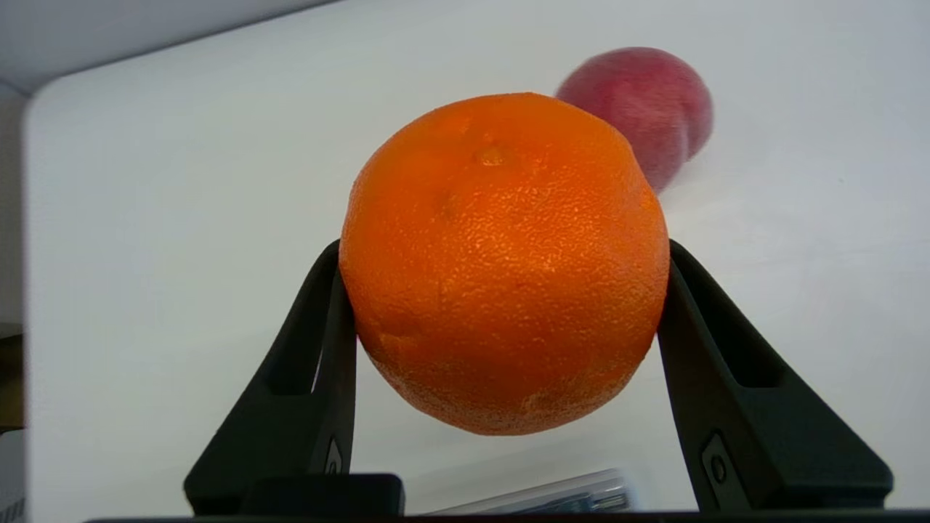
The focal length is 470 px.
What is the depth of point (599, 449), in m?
0.230
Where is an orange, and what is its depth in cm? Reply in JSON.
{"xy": [503, 262], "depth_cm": 7.8}
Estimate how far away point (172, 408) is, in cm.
25.1
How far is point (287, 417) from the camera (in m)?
0.074
